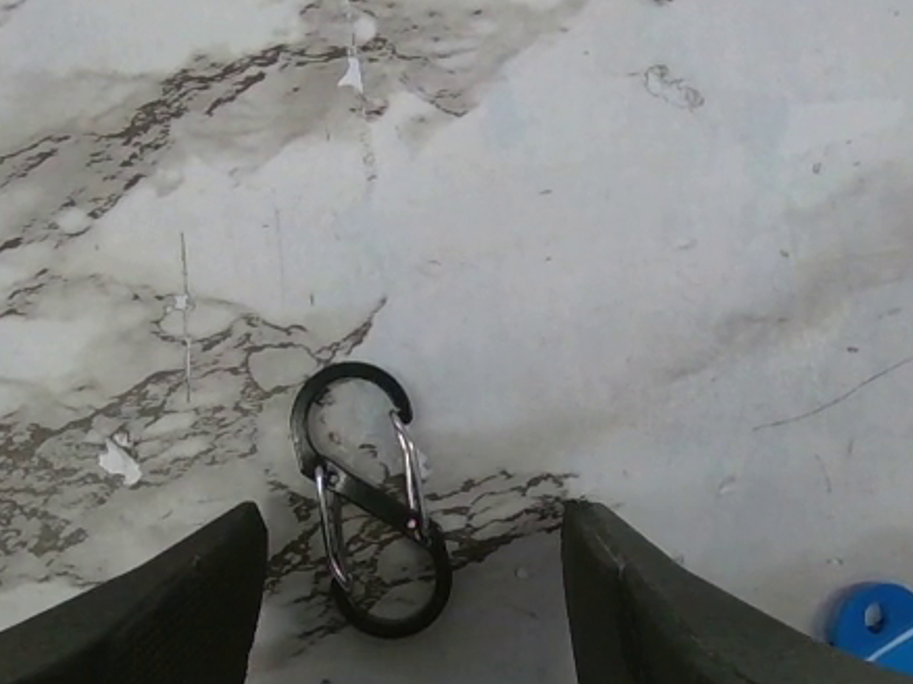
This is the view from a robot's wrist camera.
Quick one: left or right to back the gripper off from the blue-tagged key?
Left.
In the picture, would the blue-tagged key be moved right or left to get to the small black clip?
Left.
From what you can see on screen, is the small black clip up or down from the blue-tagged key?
Up.
